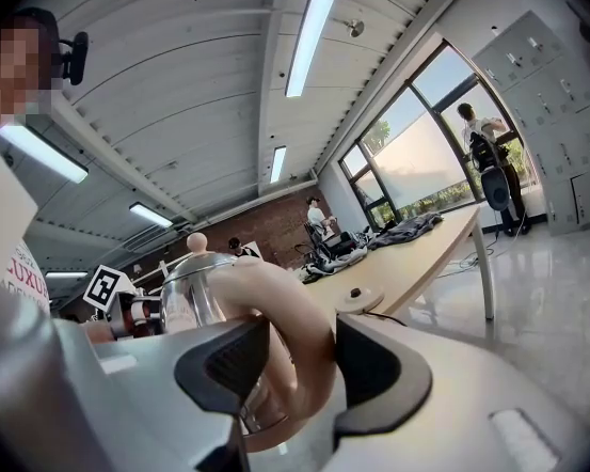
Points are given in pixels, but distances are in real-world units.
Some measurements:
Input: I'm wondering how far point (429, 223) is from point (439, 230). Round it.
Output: 0.1 m
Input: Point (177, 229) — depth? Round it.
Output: 3.6 m
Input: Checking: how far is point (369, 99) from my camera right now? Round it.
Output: 2.1 m
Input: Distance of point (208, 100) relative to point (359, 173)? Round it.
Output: 3.5 m
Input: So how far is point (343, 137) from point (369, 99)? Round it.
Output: 1.1 m
